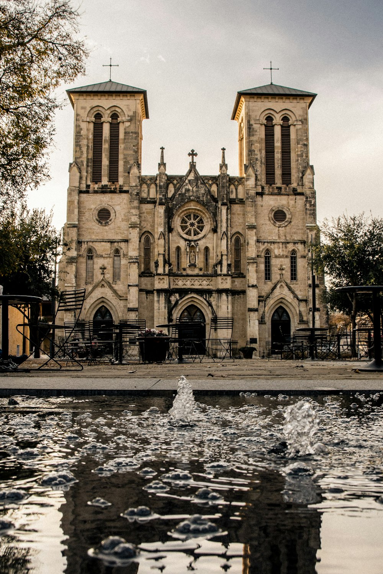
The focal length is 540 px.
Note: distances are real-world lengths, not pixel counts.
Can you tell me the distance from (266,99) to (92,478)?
135 ft

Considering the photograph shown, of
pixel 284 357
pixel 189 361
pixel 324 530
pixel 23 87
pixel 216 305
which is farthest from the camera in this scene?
pixel 216 305

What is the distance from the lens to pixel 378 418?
4086 millimetres

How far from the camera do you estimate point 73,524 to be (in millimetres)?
1654

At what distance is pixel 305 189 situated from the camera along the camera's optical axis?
38.2m

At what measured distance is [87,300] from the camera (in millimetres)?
36688

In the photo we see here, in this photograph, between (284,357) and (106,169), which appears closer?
(284,357)

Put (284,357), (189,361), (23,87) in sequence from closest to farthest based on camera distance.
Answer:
1. (23,87)
2. (189,361)
3. (284,357)

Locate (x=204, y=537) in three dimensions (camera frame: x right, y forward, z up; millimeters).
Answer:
(38, 1567, -724)

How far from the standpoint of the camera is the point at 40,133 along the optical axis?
680 inches

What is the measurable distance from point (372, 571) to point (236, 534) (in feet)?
1.29

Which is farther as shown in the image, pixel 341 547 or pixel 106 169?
pixel 106 169

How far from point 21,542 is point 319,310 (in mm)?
35860

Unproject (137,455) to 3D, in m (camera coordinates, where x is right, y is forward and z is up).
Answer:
(-0.27, 2.75, -0.85)

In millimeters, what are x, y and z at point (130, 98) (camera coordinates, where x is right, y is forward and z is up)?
(-4455, 39875, 13842)

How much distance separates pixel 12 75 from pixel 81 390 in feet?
44.9

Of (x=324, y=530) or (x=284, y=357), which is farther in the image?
(x=284, y=357)

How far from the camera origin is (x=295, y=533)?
62.3 inches

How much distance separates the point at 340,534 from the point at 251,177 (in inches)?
1487

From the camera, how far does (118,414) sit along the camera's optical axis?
14.4 ft

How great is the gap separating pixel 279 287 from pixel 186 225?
7865 mm

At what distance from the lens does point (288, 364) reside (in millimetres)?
15344

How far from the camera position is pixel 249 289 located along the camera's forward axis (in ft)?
120
